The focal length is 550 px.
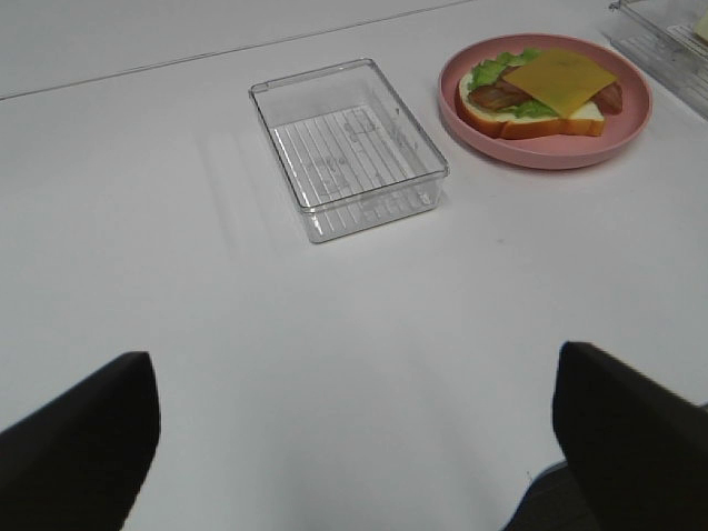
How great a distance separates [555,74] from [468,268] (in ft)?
0.811

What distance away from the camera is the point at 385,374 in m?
0.394

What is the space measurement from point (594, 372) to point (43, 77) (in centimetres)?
72.7

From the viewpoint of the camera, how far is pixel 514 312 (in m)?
0.423

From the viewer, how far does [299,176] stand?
1.732ft

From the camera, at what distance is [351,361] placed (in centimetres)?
40.1

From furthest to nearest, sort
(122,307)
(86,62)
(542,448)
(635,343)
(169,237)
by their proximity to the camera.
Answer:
(86,62)
(169,237)
(122,307)
(635,343)
(542,448)

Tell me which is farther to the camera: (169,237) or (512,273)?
(169,237)

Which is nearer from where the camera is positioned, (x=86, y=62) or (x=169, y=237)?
(x=169, y=237)

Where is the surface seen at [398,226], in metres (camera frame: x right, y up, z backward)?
(0.039, 0.035, -0.484)

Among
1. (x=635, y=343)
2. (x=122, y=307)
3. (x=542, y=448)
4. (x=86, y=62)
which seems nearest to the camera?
(x=542, y=448)

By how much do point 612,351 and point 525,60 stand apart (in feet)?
1.113

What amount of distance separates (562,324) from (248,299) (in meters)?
0.242

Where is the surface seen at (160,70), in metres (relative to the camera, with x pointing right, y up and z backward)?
(-0.232, 0.234, -0.652)

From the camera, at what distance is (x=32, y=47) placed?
695 millimetres

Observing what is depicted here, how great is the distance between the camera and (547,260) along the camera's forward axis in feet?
1.487

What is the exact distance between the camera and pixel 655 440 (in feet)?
0.287

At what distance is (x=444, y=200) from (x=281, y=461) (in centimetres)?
26.7

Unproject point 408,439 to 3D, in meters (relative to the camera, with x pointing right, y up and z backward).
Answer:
(0.035, -0.113, -0.364)

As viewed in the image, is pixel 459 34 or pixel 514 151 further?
pixel 459 34

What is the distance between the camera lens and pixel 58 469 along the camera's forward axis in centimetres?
8.4

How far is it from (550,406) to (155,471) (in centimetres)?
26.2

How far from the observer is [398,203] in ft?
1.554
